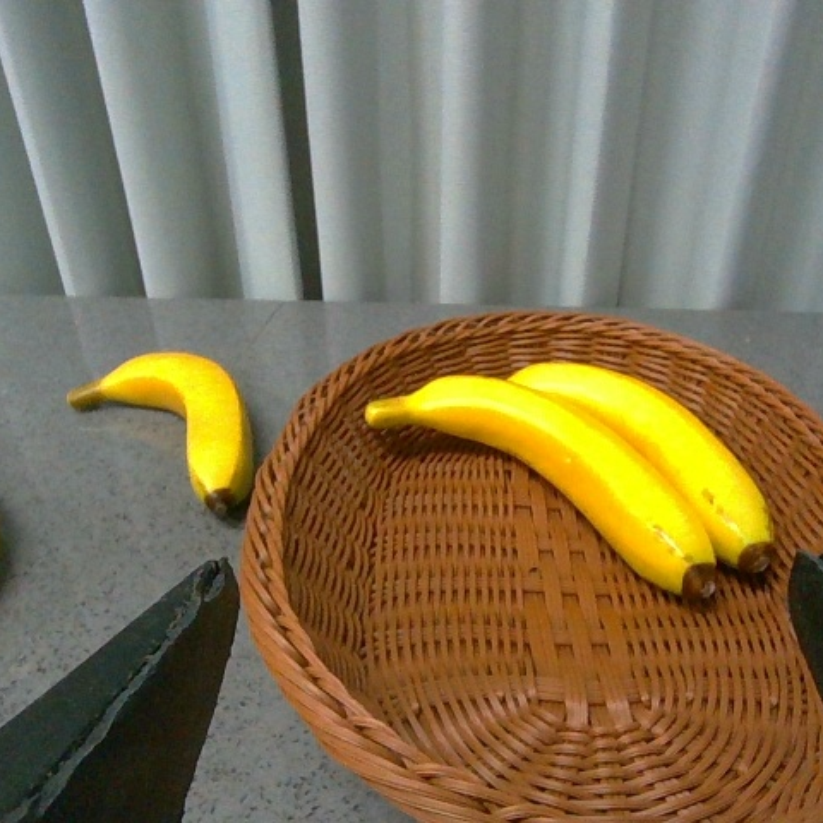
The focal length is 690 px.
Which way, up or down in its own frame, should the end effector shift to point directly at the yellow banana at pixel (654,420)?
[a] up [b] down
[b]
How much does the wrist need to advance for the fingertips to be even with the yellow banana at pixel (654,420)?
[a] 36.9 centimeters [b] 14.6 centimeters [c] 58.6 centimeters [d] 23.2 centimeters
[d]
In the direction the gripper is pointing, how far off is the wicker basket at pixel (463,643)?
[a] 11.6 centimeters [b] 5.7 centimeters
[a]
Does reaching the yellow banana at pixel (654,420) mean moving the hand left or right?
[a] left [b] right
[b]
